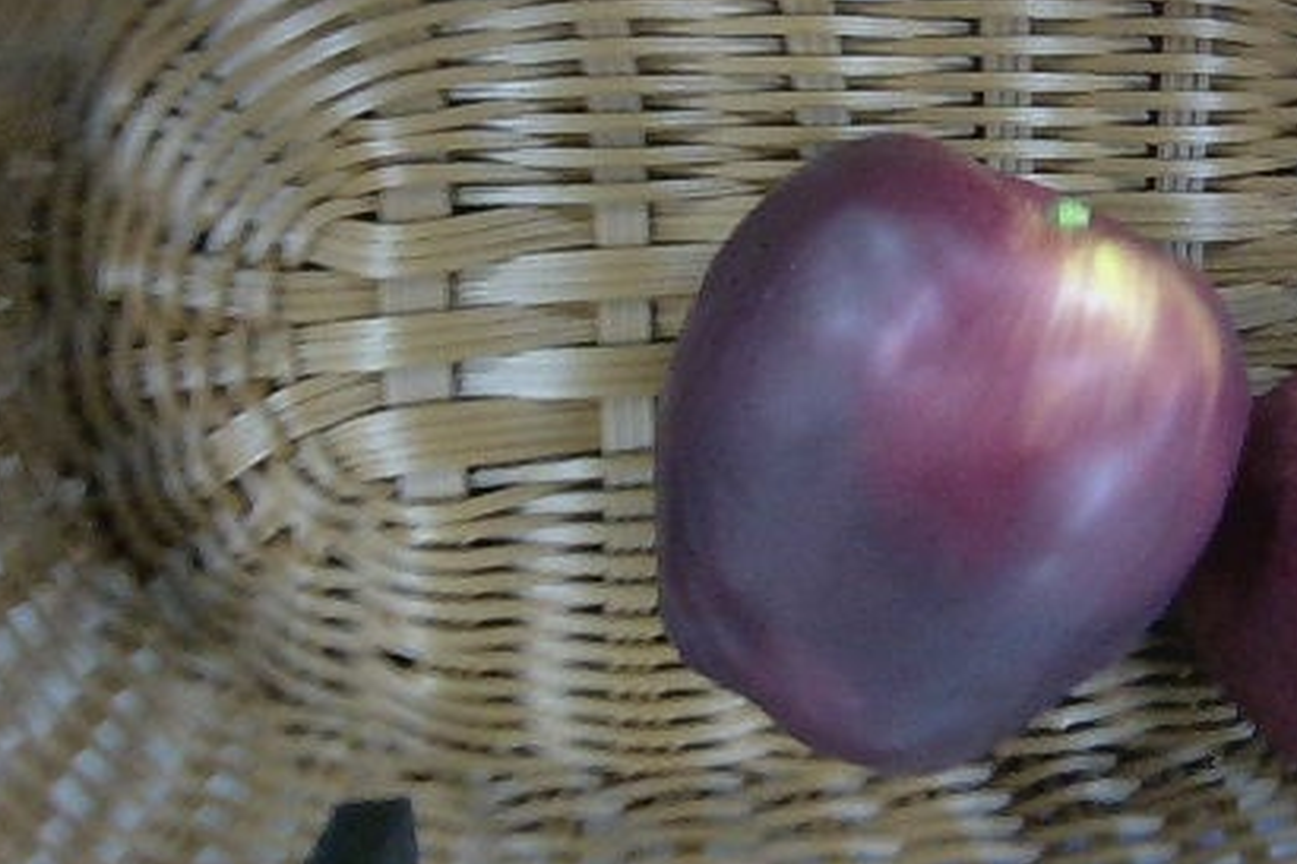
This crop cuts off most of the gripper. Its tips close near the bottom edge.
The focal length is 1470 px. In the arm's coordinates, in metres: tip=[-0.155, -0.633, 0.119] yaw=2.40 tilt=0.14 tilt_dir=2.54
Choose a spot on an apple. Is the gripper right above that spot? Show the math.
Apple: at (953, 413)
Where the gripper would land: (801, 708)
Error right in the image ≈ 0.017 m
Error up in the image ≈ 0.042 m
Image right, in the arm's axes = (cos(yaw), sin(yaw)) = (cos(2.40), sin(2.40)) = (-0.737, 0.675)
Image up, in the arm's axes = (-sin(yaw), cos(yaw)) = (-0.675, -0.737)
Move = error right * image right + error up * image up = 0.017 * (-0.737, 0.675) + 0.042 * (-0.675, -0.737) = (-0.041, -0.019) m
Target = tip + move = (-0.155, -0.633) + (-0.041, -0.019) = (-0.196, -0.652) m
Distance to move = sqrt((-0.041)^2 + (-0.019)^2) = 0.045 m
Lined up (within 0.02 m)? 0.045 >= 0.02, so no
